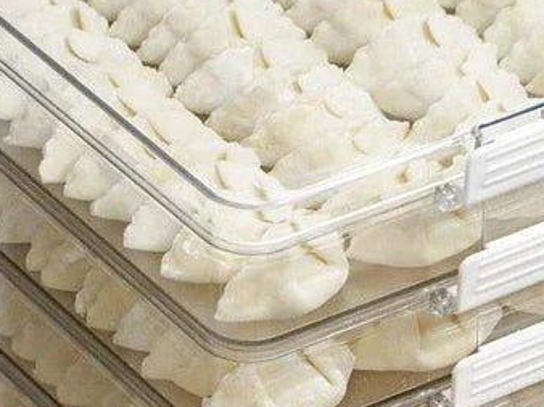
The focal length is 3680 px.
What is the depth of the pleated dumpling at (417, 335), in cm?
127.3
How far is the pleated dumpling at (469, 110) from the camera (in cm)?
129.5
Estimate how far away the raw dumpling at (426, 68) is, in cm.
132.6
